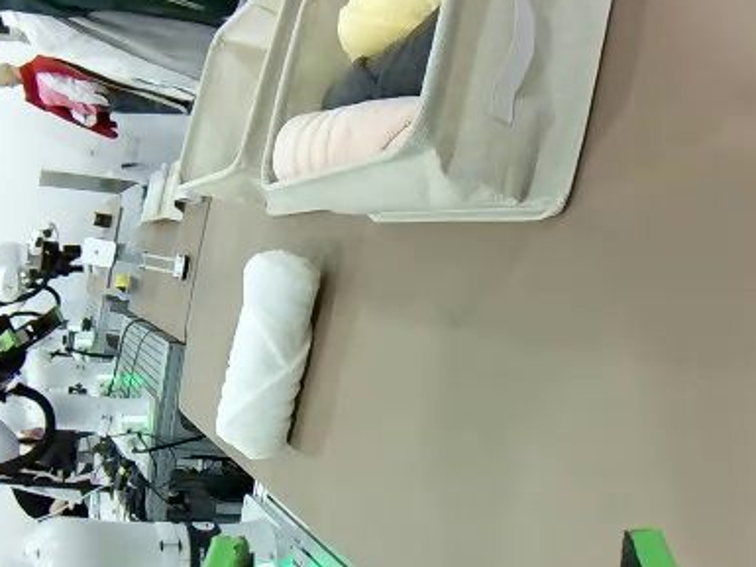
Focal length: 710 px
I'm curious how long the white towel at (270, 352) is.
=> 0.220 metres
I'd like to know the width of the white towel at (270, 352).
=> 0.084 metres
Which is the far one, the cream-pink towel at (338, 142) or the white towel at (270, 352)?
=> the white towel
